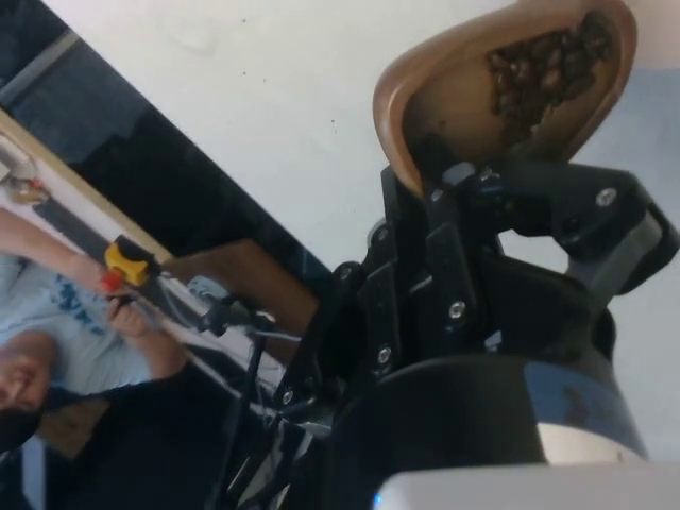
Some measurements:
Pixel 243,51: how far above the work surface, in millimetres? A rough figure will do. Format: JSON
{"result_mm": 0}
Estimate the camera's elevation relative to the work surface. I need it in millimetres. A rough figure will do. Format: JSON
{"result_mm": 305}
